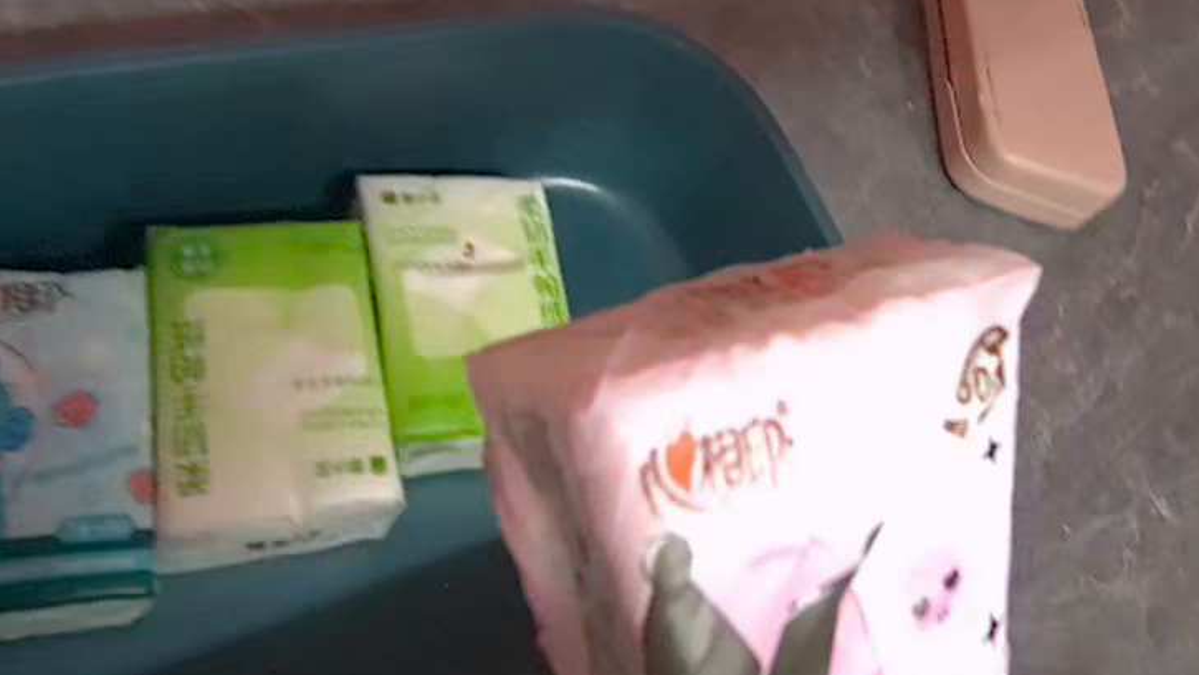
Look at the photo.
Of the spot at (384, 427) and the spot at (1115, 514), the spot at (384, 427) is higher.
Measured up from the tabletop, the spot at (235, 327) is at 3.2 cm.
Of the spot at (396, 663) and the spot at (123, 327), the spot at (123, 327) is higher.
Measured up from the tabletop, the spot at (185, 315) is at 3.2 cm.
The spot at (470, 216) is 3.1 cm above the tabletop.
